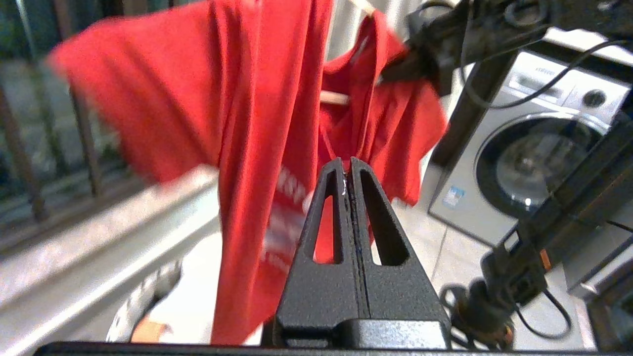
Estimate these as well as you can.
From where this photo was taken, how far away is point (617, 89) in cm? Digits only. 108.8
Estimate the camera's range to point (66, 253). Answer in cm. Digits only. 75.6
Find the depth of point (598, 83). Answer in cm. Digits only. 110.9
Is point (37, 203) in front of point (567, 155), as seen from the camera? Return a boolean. true
